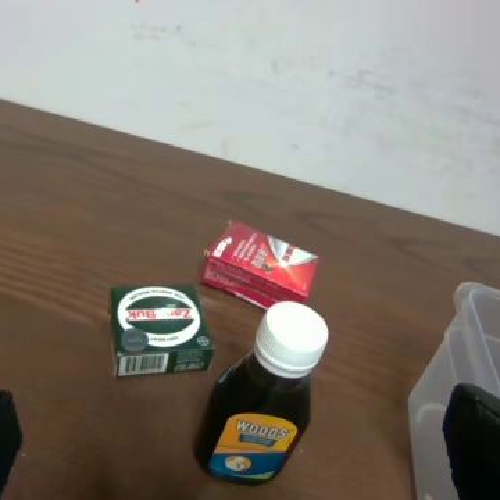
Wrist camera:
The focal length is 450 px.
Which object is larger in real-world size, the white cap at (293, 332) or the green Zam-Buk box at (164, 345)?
The green Zam-Buk box.
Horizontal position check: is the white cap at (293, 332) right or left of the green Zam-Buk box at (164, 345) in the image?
Right.
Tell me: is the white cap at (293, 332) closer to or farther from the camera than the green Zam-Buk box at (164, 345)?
Closer.
